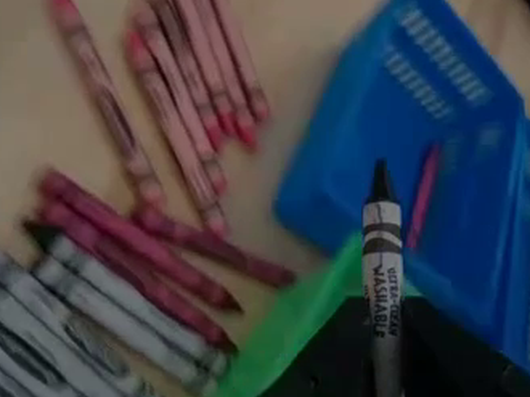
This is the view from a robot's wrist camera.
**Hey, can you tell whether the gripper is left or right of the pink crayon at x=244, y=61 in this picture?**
right

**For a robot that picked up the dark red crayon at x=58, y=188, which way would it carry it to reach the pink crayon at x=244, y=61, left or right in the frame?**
right

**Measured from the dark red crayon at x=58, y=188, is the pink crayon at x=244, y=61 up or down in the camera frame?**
up

